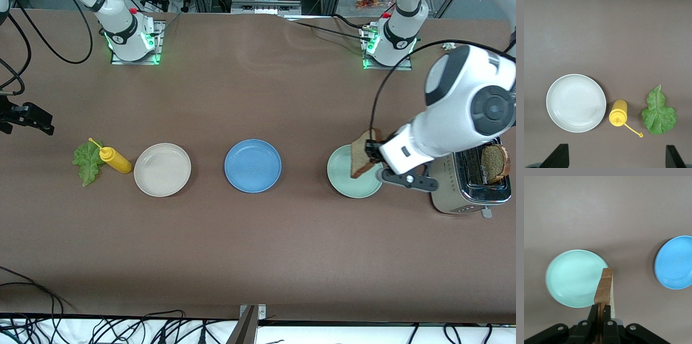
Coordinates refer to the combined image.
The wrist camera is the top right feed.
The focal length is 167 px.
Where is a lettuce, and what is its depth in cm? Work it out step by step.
Location: (659, 115)
Endpoints: (642, 119), (667, 106)
Size in pixels = √((667 - 642)² + (119 - 106)²) = 28 px
Actual size ≈ 9.4 cm
Distance from the camera = focal length × actual size / size in pixels = 167 × 9.4 / 28 = 56.1 cm
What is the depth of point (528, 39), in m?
0.539
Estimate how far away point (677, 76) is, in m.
0.561
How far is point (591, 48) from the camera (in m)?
0.545
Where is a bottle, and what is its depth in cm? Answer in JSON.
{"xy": [618, 111], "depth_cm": 42.9}
